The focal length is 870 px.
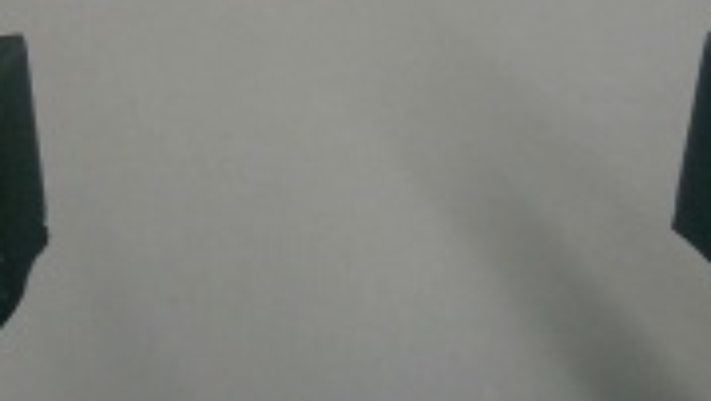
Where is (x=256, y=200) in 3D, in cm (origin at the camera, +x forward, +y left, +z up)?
(18.1, 2.1, 0.0)

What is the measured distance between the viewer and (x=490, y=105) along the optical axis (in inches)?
6.83

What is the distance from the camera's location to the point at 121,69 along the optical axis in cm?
20.5

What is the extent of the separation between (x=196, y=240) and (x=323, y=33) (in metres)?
0.054

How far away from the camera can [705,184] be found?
10.4 cm

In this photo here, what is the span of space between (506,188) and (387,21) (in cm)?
4.8

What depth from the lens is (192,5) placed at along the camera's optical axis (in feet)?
0.676

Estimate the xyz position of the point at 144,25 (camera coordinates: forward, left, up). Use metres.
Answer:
(0.209, 0.052, 0.043)

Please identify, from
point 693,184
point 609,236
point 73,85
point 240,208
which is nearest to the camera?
point 693,184

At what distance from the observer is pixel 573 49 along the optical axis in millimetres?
172

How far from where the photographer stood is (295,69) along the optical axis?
19.0cm

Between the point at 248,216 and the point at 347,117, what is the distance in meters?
0.029

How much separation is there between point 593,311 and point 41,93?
13.9 centimetres

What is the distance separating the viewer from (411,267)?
6.52 inches

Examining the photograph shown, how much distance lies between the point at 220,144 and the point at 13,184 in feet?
0.324

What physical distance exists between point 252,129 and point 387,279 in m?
0.047

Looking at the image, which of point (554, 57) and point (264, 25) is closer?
point (554, 57)

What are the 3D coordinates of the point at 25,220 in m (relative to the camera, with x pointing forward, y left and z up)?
(0.094, 0.036, -0.002)

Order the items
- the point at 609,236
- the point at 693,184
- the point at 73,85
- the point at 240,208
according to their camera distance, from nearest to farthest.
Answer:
1. the point at 693,184
2. the point at 609,236
3. the point at 240,208
4. the point at 73,85

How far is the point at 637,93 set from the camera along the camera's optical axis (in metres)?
0.165

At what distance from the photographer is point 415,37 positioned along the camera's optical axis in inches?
7.26

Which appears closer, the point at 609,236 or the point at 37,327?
the point at 609,236
